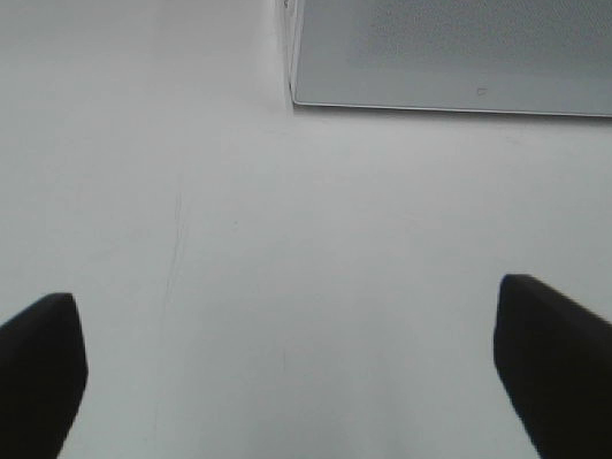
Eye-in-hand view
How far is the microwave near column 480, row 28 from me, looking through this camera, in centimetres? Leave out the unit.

45.7

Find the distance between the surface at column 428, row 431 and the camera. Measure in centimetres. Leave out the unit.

36.5

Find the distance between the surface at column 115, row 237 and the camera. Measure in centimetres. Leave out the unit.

43.1

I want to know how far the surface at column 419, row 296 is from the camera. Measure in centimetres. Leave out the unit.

42.3

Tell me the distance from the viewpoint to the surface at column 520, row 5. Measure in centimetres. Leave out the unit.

44.1

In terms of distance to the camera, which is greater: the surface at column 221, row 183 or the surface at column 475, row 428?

surface at column 221, row 183

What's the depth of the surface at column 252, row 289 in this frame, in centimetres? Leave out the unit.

41.4

